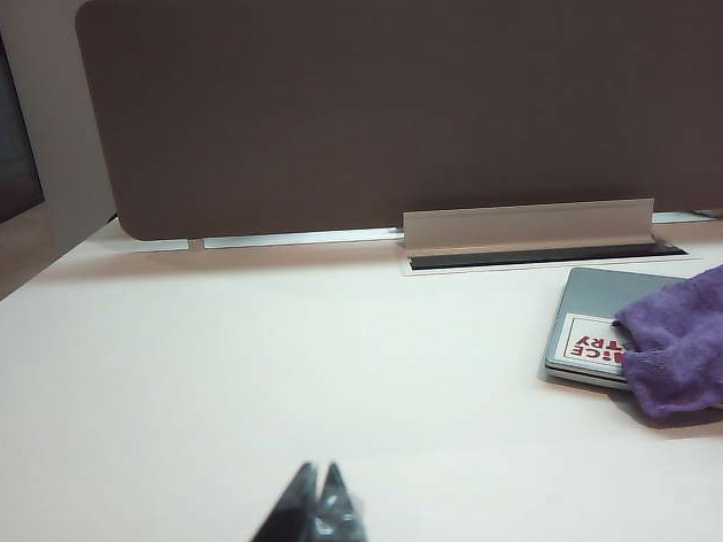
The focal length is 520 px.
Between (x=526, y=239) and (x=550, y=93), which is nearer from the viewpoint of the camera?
(x=550, y=93)

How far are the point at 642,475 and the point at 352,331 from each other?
287 millimetres

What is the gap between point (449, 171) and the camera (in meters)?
0.758

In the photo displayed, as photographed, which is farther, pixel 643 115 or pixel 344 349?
pixel 643 115

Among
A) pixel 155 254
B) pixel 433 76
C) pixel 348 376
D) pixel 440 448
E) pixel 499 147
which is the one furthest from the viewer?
pixel 155 254

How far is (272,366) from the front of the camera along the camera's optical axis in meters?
0.482

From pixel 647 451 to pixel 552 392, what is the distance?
0.274ft

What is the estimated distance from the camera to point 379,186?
0.765m

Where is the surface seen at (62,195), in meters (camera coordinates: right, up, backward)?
(-0.776, 0.195, -1.378)

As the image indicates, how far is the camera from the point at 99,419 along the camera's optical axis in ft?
1.380

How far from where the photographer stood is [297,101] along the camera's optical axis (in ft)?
2.329

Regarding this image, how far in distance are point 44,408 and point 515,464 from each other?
37.8cm

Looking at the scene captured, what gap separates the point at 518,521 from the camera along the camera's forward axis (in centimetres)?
30.6

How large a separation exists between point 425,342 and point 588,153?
43.3 cm

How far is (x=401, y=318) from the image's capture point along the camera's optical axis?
56.1 centimetres

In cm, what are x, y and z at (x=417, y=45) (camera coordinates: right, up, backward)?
(7.3, 29.4, -68.3)

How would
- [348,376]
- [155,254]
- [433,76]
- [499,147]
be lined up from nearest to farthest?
[348,376]
[433,76]
[499,147]
[155,254]

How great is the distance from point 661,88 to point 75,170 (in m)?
1.309

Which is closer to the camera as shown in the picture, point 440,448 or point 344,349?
point 440,448

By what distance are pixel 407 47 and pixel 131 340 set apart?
490mm

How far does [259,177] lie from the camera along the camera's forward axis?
754mm

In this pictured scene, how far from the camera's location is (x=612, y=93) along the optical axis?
0.717 metres

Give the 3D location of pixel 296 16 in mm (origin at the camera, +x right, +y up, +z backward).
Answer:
(-82, 321, -666)
